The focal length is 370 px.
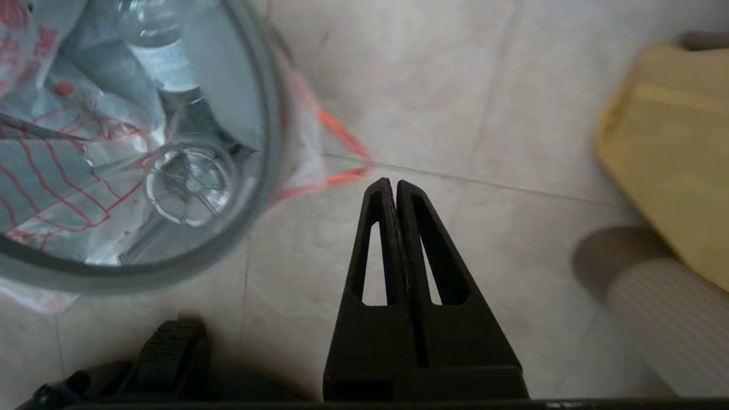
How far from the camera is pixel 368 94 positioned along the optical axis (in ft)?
1.60

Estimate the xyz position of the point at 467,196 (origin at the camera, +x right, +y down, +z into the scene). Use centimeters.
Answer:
(15.6, -1.6, 55.2)

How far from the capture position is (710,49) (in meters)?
0.42

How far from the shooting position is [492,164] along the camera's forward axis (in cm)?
53.3

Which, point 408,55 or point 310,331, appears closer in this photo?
point 408,55

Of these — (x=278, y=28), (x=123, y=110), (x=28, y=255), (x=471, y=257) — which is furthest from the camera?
(x=471, y=257)

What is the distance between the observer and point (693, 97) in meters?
0.39

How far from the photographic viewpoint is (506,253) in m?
0.60

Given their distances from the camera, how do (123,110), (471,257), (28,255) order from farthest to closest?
1. (471,257)
2. (123,110)
3. (28,255)

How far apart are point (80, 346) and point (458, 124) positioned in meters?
0.73

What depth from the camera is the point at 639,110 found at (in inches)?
17.55

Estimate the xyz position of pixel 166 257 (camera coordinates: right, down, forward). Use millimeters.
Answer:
(-150, 38, 276)

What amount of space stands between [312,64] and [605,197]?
0.48m

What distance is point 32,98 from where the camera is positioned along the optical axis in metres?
0.28

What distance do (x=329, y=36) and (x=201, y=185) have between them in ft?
0.93

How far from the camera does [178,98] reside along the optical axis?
0.36m

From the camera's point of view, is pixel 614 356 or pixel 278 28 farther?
pixel 614 356

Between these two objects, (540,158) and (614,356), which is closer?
(540,158)

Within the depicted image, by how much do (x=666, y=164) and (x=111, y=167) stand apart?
1.966 feet

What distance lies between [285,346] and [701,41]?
748mm

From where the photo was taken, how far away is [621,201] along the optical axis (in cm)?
56.9

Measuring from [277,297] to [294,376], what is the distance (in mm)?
179

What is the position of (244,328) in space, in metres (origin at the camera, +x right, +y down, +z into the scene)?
(-0.207, 0.211, 0.632)
